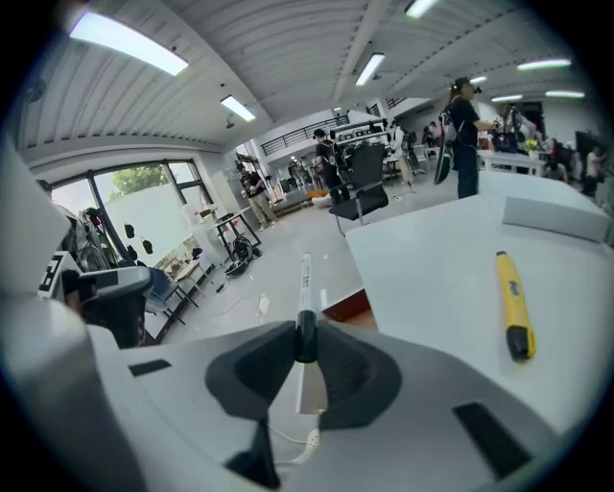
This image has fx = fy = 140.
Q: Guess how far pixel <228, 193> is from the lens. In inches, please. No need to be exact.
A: From where the picture was taken, pixel <228, 193> is about 135 in away.
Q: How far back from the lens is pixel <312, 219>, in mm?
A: In camera coordinates, pixel <312, 219> has a depth of 3079 mm.
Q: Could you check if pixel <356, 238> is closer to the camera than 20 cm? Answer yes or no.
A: No
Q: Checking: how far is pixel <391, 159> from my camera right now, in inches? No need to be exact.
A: Pixel <391, 159> appears at a camera distance of 124 in.
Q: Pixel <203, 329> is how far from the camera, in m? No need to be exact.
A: Measured from the camera, pixel <203, 329> is 1.32 m away.
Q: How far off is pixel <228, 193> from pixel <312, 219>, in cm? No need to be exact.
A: Straight-line distance, pixel <312, 219> to pixel <228, 193>: 237 cm.
